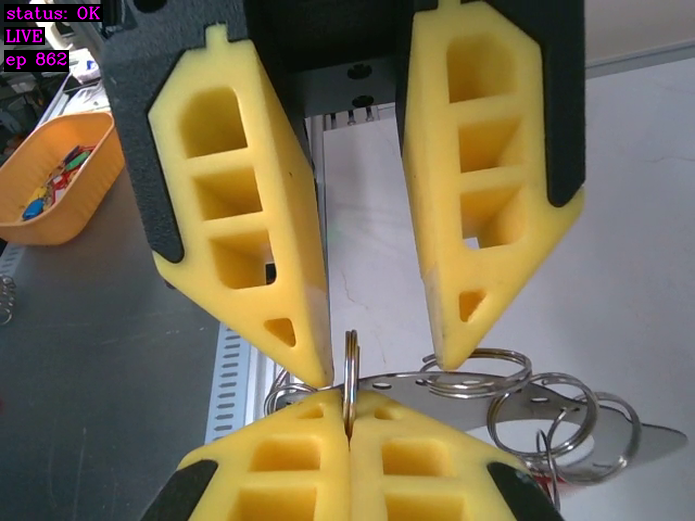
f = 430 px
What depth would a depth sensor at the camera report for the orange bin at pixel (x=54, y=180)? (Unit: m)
0.702 meters, roughly.
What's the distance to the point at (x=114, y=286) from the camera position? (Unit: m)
Depth: 0.556 meters.
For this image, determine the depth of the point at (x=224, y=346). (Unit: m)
About 0.472 meters from the camera.
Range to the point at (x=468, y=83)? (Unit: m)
Looks like 0.076 meters.
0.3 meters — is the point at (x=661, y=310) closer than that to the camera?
No.
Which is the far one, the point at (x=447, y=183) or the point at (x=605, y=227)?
The point at (x=605, y=227) is the more distant one.
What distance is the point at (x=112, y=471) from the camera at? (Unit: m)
Around 0.413 meters.
